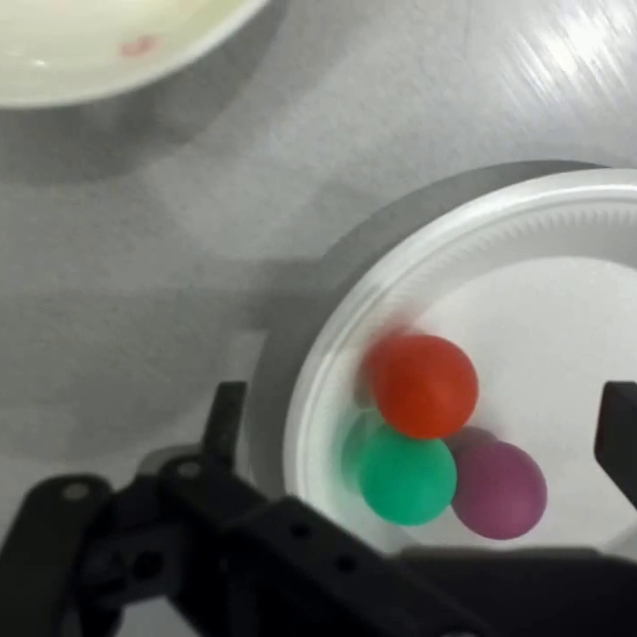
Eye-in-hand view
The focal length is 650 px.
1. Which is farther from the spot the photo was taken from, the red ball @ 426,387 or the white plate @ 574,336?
white plate
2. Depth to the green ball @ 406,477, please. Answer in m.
0.247
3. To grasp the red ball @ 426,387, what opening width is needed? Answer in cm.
4.5
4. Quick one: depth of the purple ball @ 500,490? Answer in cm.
25.1
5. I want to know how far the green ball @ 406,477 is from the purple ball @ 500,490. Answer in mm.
38
